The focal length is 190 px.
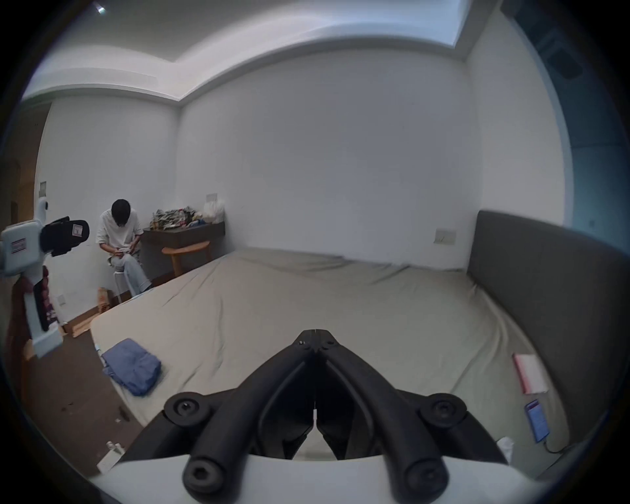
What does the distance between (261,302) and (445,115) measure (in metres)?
1.769

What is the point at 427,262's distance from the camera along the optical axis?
128.0cm

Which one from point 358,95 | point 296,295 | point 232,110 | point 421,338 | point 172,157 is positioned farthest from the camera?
point 172,157

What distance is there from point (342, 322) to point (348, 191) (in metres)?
0.977

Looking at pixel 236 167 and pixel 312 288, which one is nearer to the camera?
pixel 312 288

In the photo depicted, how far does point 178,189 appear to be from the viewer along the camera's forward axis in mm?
1896

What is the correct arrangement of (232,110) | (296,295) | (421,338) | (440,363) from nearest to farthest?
(440,363)
(421,338)
(296,295)
(232,110)

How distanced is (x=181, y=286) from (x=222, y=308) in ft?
1.322

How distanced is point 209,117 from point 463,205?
260.2cm

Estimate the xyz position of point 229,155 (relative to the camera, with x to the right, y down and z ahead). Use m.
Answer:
(-0.842, -0.958, 1.554)

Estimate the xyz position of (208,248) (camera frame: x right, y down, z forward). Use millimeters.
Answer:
(-935, -40, 1474)

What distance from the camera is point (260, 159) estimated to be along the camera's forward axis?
1473 mm

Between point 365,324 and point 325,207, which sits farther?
point 325,207

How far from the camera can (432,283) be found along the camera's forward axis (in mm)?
1019

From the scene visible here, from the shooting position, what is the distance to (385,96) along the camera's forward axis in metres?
1.026

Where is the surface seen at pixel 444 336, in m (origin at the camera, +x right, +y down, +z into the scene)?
(0.512, 0.330, 0.575)

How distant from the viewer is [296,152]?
1.364 m

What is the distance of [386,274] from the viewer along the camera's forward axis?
117.4 cm

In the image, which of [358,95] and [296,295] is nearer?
[296,295]

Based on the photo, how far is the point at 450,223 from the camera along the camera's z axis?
115.3 cm

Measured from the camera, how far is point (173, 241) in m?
1.268

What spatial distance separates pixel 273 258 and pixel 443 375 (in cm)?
129.2

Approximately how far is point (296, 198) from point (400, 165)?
847 millimetres
